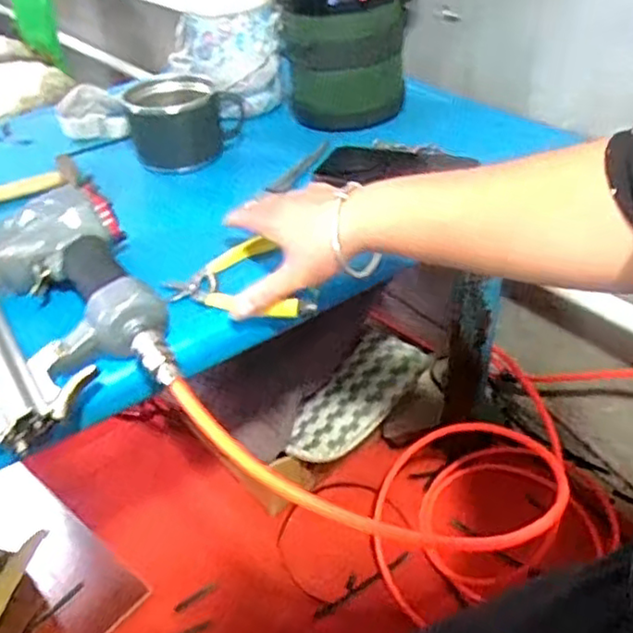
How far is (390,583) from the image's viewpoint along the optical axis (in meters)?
0.866

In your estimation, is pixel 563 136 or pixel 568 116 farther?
pixel 568 116

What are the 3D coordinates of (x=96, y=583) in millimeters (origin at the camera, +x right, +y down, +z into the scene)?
(-307, 373, 916)

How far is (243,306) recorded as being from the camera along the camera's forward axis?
1.649 feet

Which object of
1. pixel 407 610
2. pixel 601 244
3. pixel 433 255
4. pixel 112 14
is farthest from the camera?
pixel 112 14

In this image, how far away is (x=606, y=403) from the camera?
0.945m

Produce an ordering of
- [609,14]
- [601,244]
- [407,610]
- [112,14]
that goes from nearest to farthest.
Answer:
[601,244] → [609,14] → [407,610] → [112,14]

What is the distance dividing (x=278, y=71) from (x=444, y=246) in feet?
1.675

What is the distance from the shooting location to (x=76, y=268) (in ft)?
1.771

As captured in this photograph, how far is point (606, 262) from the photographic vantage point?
385 mm

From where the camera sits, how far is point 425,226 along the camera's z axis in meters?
0.436

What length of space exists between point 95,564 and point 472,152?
779 millimetres

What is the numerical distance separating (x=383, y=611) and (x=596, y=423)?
16.41 inches

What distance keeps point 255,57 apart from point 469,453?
2.168 ft

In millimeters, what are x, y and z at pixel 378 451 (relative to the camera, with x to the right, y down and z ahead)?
(100, 215, 1049)

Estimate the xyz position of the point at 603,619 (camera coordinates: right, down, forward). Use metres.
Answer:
(0.144, 0.152, 0.330)

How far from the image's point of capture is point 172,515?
0.997 metres

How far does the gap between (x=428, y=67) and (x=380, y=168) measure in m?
0.248

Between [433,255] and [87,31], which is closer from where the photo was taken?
[433,255]

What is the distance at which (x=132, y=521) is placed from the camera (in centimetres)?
99.2

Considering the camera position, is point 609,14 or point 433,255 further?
point 609,14

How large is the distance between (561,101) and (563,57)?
0.236 feet

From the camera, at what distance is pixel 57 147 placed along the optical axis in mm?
834
